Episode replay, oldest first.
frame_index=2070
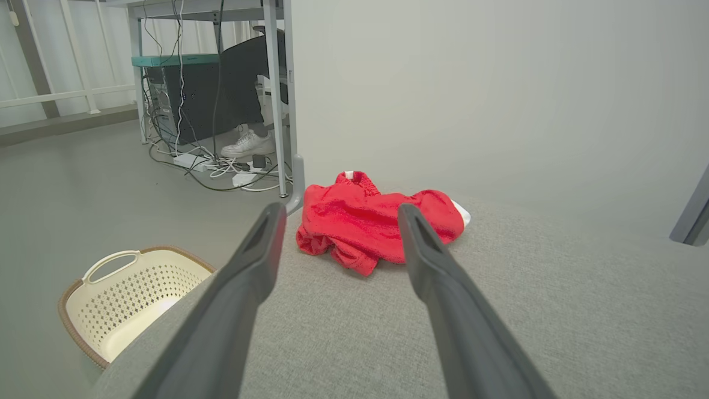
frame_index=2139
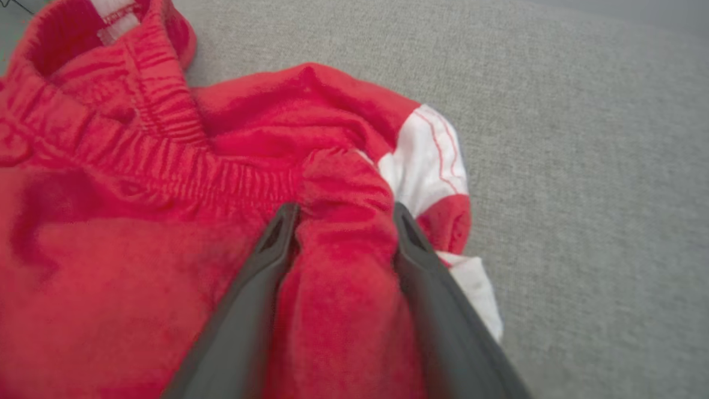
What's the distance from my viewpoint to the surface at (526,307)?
Its depth is about 79 mm.
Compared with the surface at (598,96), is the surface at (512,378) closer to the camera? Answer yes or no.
yes
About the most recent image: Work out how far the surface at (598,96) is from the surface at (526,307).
88 mm
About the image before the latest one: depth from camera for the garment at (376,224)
It's about 333 mm away.
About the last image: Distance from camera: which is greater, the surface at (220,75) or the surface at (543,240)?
The surface at (220,75) is further.
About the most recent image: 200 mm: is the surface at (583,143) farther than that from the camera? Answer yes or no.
no
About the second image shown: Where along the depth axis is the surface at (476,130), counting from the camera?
The depth is 103 mm.
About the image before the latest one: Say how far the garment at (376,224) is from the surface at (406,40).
They're about 563 mm apart.
